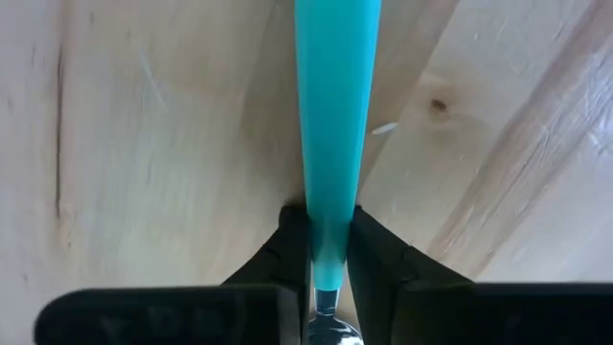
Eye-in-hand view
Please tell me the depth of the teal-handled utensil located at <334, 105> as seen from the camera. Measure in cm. 7.2 centimetres.
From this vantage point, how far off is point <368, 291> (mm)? 77 millimetres.
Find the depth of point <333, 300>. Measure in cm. 11.5 centimetres.
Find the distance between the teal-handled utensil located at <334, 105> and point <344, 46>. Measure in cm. 1.3 centimetres.
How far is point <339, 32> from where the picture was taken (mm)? 63 millimetres.
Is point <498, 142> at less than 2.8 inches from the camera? No.
